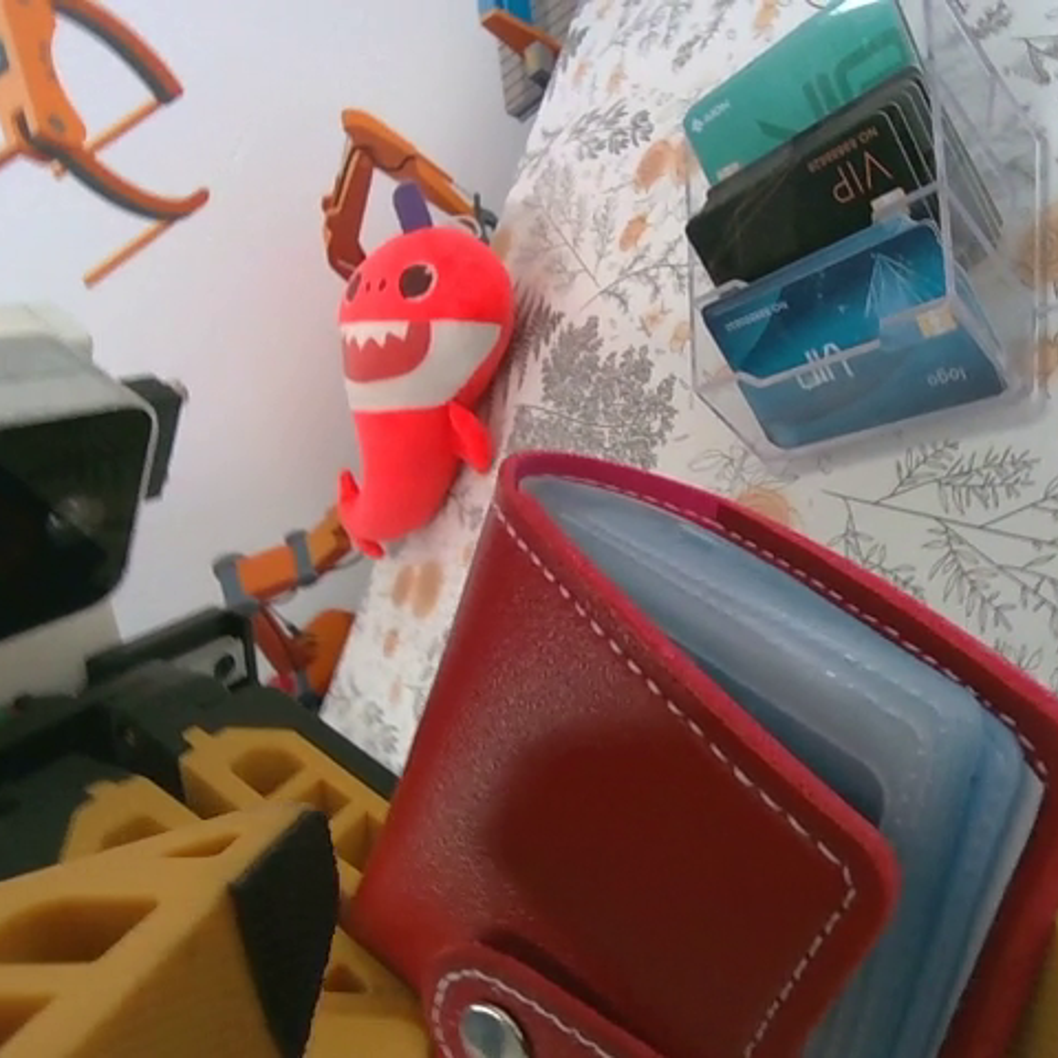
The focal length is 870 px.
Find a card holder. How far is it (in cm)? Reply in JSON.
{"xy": [695, 743], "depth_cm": 7.3}
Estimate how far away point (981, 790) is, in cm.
6.5
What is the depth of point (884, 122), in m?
0.246
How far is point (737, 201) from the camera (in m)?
0.291
